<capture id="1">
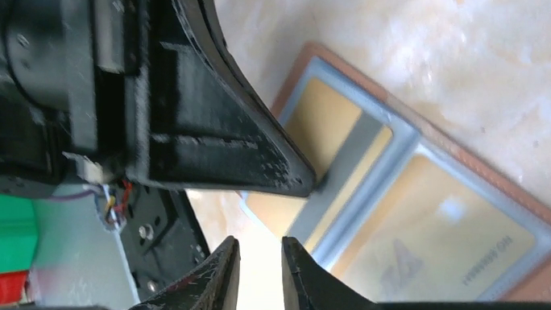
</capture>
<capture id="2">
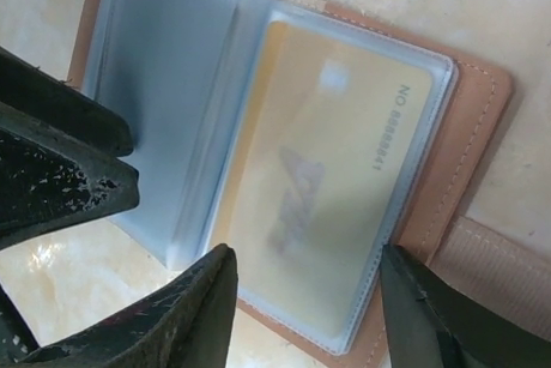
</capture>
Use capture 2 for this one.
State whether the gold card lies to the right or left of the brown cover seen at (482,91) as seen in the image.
left
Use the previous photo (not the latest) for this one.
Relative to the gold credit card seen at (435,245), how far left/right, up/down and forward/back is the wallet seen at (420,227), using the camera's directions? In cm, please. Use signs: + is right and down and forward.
(-0.5, -0.7, +0.4)
